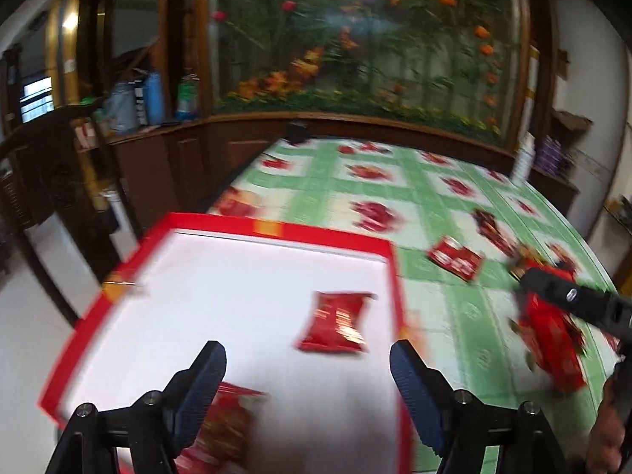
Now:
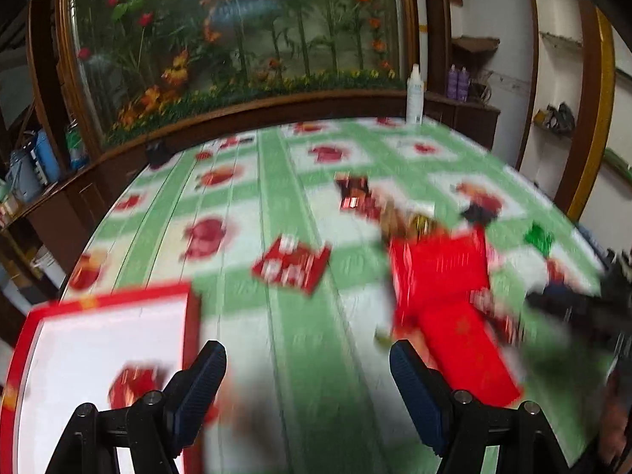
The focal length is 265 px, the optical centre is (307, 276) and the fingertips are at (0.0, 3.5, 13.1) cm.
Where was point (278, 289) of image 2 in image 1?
[447, 273]
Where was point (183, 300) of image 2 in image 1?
[382, 256]
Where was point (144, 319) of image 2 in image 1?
[332, 260]
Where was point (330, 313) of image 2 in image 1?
[483, 300]
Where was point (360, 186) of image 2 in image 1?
[489, 221]
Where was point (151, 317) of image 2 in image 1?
[343, 260]
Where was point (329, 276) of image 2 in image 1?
[479, 276]
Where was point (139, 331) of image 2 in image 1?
[328, 269]
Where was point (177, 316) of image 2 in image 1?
[374, 267]
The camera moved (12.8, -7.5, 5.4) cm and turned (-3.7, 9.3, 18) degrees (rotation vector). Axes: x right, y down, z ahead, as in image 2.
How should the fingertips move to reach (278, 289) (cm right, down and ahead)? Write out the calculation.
Same point in image 1: (447, 273)
Lens distortion: too large to triangulate
Depth ~ 23.7 cm
Right of the camera = (x - centre x) * depth / focal length = (278 - 307) * 23.7 / 265 = -2.6 cm
Down from the camera = (y - centre y) * depth / focal length = (289 - 276) * 23.7 / 265 = 1.2 cm
Offset = (right, down, depth) - fingertips = (-2.6, 1.2, 23.7) - (0.0, 3.5, 13.1) = (-2.6, -2.3, 10.6) cm
Between the fingers? no
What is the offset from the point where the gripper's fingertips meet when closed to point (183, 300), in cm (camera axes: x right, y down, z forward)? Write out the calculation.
Same point in image 1: (382, 256)
Lens distortion: too large to triangulate
Depth ~ 22.5 cm
Right of the camera ~ -11.5 cm
Down from the camera ~ 2.2 cm
Offset = (right, down, depth) - fingertips = (-11.5, 2.2, 22.5) - (0.0, 3.5, 13.1) = (-11.5, -1.3, 9.4) cm
Between the fingers? no
